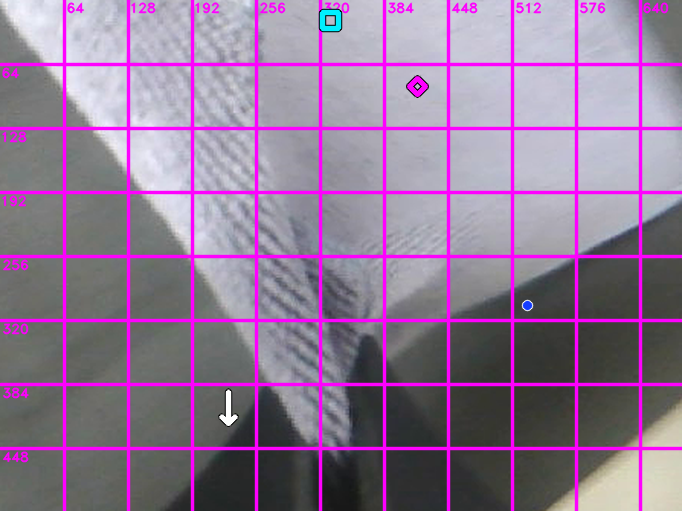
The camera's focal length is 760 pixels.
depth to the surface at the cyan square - 11 inches.
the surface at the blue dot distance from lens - 11 inches.
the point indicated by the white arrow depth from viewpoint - 11 inches.
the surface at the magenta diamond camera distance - 11 inches.
